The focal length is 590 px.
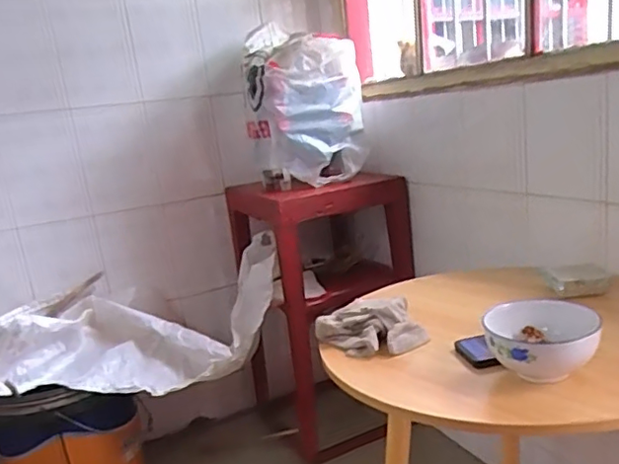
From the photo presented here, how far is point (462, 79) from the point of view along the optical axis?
1409 millimetres

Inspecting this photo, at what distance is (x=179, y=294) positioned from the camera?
6.408 feet

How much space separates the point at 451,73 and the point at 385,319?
81.9 cm

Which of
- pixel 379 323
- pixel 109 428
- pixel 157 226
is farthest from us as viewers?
pixel 157 226

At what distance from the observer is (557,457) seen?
4.380 feet

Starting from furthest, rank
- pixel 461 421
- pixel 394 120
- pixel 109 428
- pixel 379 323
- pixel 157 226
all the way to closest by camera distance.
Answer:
pixel 157 226 > pixel 394 120 > pixel 109 428 > pixel 379 323 > pixel 461 421

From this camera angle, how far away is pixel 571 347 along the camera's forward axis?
656 mm

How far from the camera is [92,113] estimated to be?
179.7cm

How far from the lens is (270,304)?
1560 mm

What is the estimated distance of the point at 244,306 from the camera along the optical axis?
62.90 inches

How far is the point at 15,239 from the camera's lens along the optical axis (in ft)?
5.820

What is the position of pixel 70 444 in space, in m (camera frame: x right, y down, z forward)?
(-0.659, 0.591, 1.633)

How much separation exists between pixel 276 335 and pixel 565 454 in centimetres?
98.6

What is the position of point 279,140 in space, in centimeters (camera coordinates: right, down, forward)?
(-7.7, -24.3, 160.3)

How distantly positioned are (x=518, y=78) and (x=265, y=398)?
1403 mm

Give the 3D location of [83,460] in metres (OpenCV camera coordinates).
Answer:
(-0.624, 0.635, 1.631)

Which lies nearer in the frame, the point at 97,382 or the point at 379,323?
the point at 379,323

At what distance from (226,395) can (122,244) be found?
64.6 centimetres

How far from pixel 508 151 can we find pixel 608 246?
1.175 feet

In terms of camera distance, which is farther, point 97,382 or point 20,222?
point 20,222

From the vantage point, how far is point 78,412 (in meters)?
1.488

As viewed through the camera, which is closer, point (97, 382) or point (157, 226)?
point (97, 382)

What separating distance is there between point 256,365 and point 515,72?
1.282m
